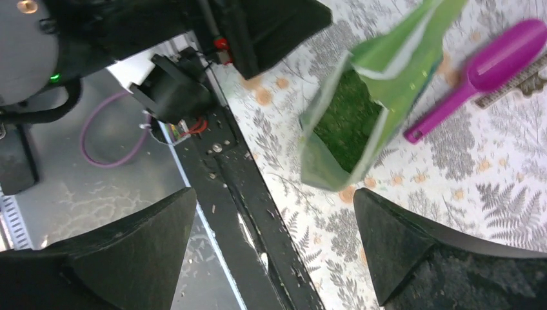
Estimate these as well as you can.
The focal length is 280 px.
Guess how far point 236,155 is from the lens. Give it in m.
0.482 metres

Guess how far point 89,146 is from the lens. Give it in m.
0.522 metres

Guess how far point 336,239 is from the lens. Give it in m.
0.454 metres

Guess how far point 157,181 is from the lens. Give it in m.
0.499 metres

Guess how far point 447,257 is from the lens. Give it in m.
0.068 metres

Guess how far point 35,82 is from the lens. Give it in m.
0.118 metres

